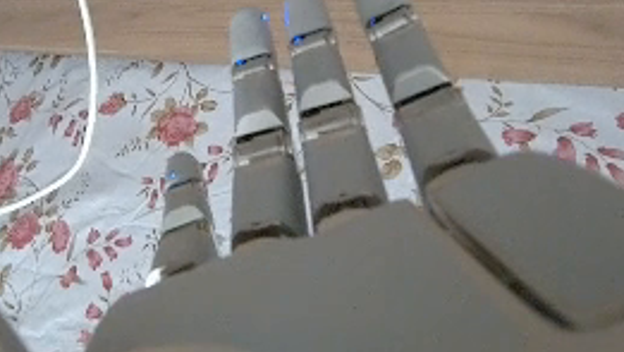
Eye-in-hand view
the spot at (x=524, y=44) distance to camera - 546 mm.
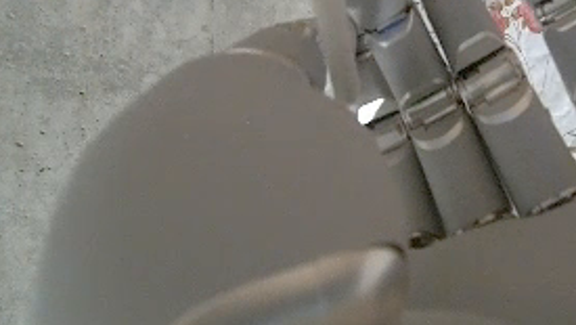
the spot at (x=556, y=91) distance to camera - 449 mm.
